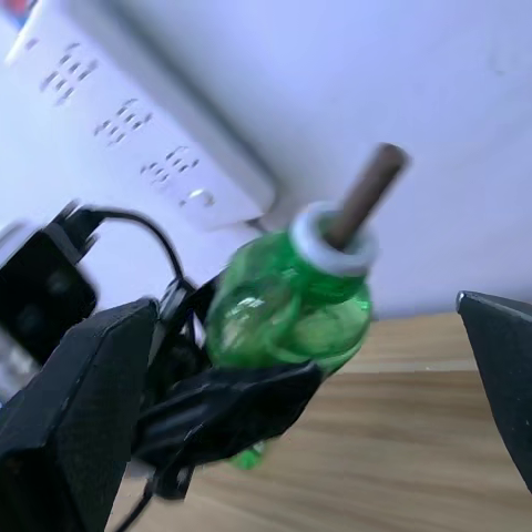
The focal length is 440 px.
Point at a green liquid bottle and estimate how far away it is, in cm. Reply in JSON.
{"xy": [290, 302], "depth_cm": 11.6}
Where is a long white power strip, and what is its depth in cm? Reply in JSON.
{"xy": [77, 52], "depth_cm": 25.7}
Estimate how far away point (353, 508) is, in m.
0.318
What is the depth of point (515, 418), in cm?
7.9
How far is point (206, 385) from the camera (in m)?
0.127
